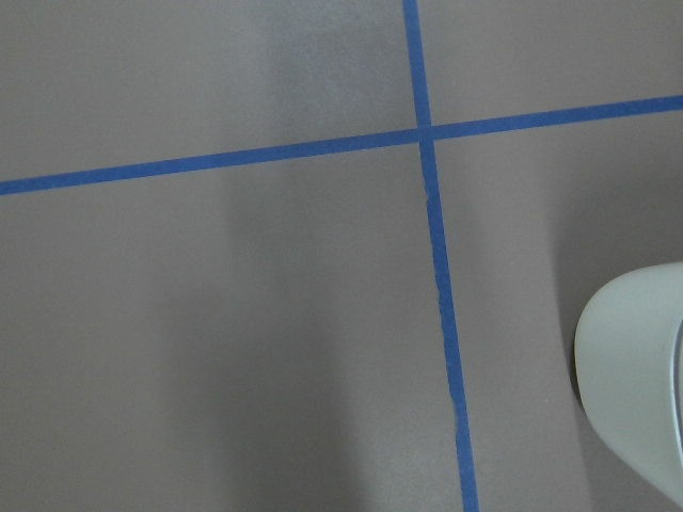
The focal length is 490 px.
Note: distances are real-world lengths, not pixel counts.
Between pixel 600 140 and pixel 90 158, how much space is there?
1.175 ft

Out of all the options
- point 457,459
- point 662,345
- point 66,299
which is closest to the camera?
point 662,345

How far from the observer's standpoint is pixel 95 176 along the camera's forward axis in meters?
0.35

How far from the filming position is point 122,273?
1.145 ft

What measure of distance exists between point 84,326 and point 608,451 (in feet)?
1.20

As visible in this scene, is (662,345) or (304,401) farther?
(304,401)

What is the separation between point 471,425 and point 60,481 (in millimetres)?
286

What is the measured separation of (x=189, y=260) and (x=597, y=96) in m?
0.30

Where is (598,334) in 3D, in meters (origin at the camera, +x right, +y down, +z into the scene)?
(0.148, 0.047, 0.287)

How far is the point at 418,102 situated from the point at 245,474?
28.2cm

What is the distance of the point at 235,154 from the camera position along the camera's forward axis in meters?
0.35

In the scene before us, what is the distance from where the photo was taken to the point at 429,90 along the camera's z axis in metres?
0.34

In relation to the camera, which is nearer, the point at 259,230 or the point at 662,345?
the point at 662,345

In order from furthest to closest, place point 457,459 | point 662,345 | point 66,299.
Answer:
point 66,299 → point 457,459 → point 662,345

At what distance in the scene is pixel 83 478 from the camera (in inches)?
13.45

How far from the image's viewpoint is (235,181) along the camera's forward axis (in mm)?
348

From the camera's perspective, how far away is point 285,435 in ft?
1.10

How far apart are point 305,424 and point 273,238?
0.13 m

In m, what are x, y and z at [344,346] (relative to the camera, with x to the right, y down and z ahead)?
(0.001, 0.063, 0.338)

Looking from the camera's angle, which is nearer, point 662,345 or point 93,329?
point 662,345

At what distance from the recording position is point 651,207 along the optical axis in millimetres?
332

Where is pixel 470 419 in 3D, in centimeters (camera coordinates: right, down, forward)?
(8.5, 11.1, 33.0)

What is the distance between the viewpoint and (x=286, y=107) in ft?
1.15
